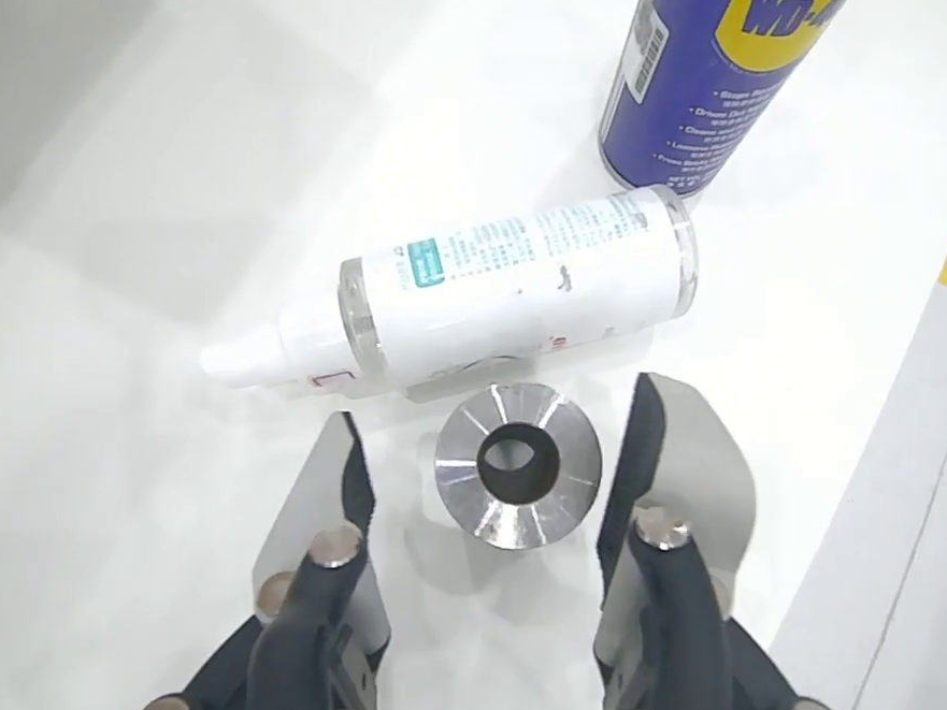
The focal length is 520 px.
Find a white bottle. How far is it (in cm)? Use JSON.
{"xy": [505, 287], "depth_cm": 12.9}
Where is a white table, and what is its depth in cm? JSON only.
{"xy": [108, 200], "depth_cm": 17.2}
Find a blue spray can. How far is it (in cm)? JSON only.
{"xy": [755, 16], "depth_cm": 10.0}
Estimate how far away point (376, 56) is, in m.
0.182
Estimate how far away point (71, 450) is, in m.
0.160
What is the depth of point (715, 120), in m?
0.133
